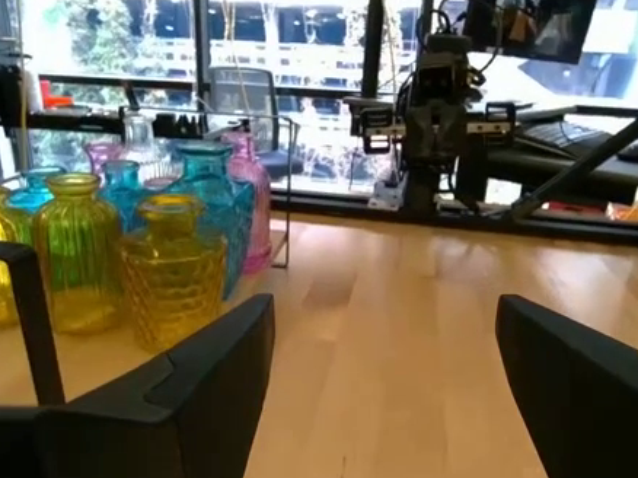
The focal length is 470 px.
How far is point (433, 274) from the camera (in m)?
0.579
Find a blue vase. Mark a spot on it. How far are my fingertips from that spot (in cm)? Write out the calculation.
Where the fingertips would meet: pixel (384, 313), depth ≈ 11.0 cm
Blue vase: pixel (225, 194), depth ≈ 37.2 cm
Forward = object depth - fingertip depth = 37.2 - 11.0 = 26.2 cm
Right of the fingertips ≈ -10.1 cm
Down from the fingertips ≈ -4.8 cm
Total distance = sqrt(forward^2 + right^2 + down^2) = sqrt(26.2^2 + (-10.1)^2 + (-4.8)^2) = 28.5 cm
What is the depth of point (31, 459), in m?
0.036
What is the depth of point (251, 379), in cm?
8.7
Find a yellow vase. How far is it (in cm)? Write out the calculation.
Pixel: (76, 223)
Edge pixels: (75, 173), (78, 332)
Span in the image = sqrt((78 - 75)^2 + (332 - 173)^2) = 159 px
Actual span ≈ 11.5 cm
Depth = focal length * actual span / span in the image = 470 * 11.5 / 159 = 34.0 cm
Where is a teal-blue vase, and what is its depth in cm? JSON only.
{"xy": [124, 191], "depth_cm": 37.9}
